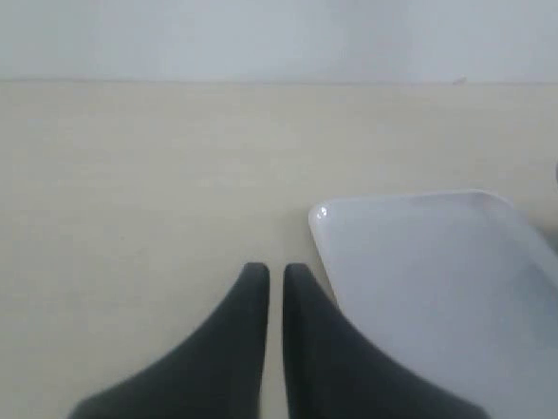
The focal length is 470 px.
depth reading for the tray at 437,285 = 36.2 cm
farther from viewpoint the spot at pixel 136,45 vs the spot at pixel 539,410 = The spot at pixel 136,45
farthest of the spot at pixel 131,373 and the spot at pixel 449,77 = The spot at pixel 449,77
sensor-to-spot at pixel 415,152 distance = 52.7 cm
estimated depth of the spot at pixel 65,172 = 46.0 cm
